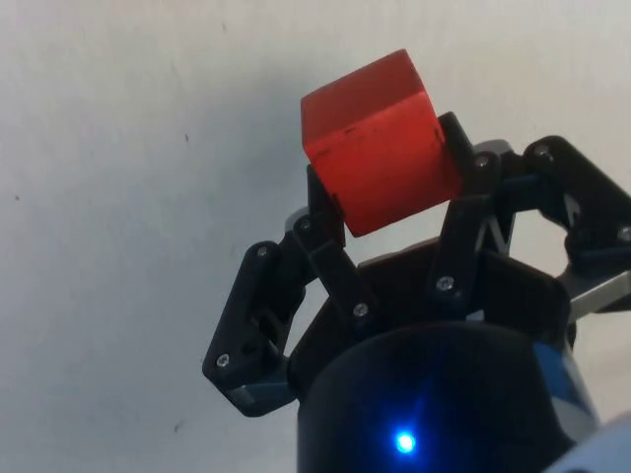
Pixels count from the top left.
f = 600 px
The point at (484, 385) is 27.6 cm above the work surface.
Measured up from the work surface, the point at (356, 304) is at 23.9 cm.
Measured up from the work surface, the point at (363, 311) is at 24.3 cm.
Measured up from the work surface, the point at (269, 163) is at 0.0 cm.
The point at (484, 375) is 27.4 cm above the work surface.
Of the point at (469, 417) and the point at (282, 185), the point at (282, 185) is lower.
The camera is 35.4 cm above the work surface.
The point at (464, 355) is 26.9 cm above the work surface.
